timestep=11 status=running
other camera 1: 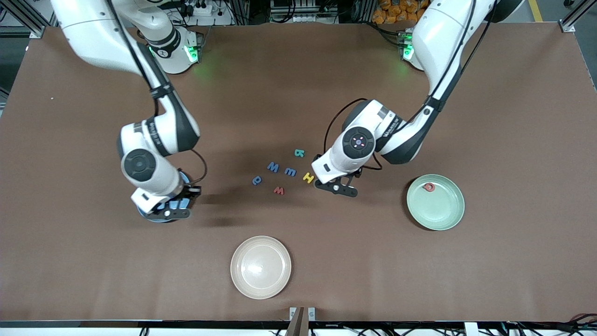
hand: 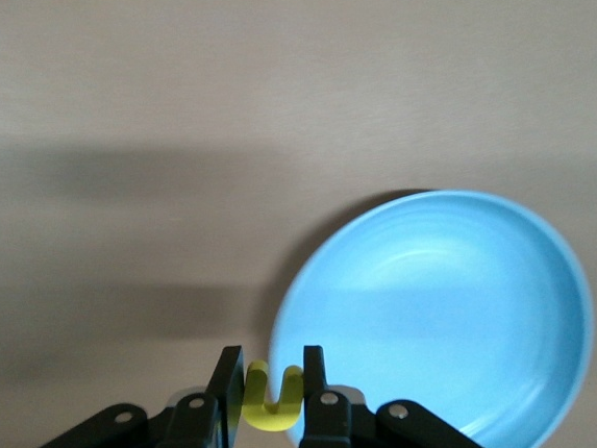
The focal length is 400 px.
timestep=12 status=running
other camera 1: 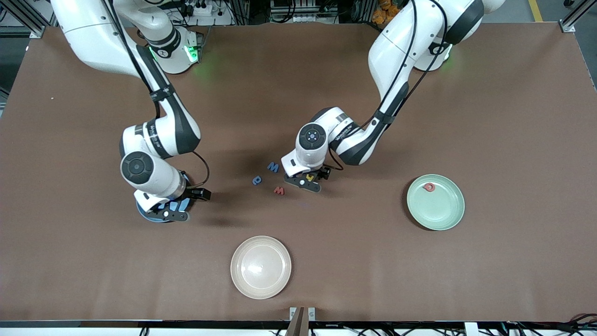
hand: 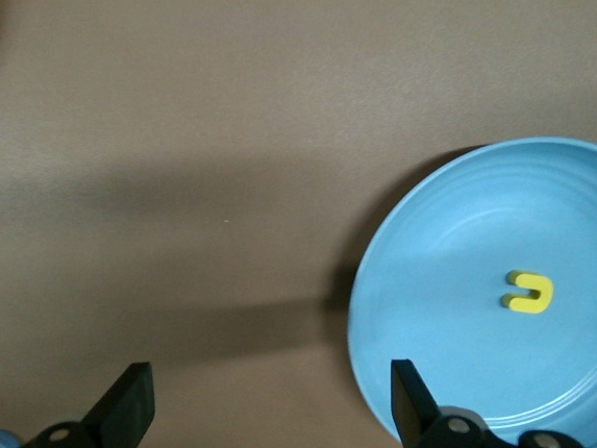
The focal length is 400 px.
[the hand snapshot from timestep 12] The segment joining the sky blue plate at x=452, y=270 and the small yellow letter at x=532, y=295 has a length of 2.0 in.
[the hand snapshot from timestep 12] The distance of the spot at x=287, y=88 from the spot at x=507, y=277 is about 6.6 in.
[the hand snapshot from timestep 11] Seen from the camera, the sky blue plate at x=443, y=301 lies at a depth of 10.1 in.
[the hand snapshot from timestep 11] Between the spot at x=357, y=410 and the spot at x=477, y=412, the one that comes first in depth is the spot at x=357, y=410.
